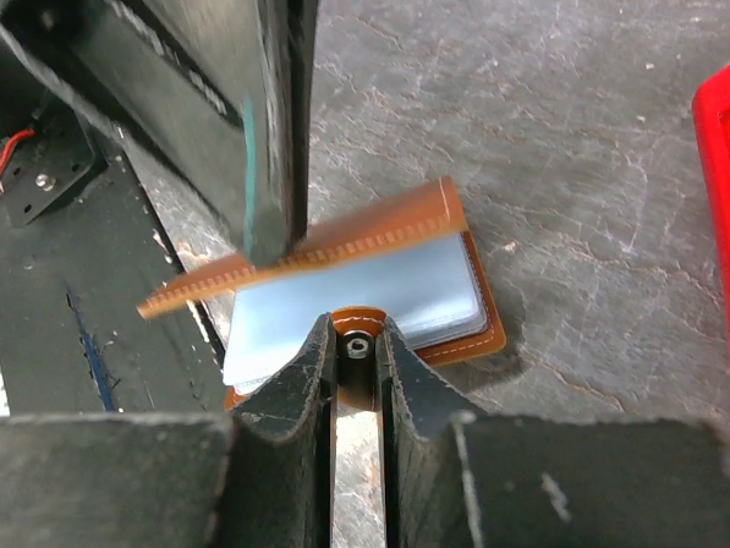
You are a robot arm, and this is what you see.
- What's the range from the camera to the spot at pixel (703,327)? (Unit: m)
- It's 0.157 metres away.
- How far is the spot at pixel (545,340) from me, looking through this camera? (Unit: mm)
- Close to 172 millimetres.
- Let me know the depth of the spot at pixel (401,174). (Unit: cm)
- Close to 22.0 centimetres.
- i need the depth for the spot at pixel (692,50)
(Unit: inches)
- Estimated at 7.6 inches.
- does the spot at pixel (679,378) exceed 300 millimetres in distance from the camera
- No
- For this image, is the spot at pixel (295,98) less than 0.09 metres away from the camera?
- No
